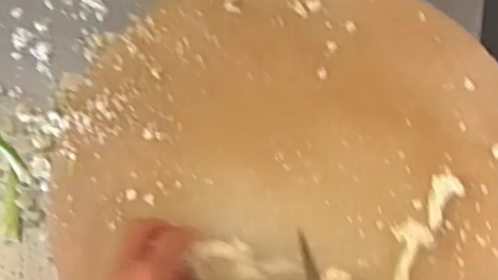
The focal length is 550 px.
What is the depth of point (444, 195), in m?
0.46
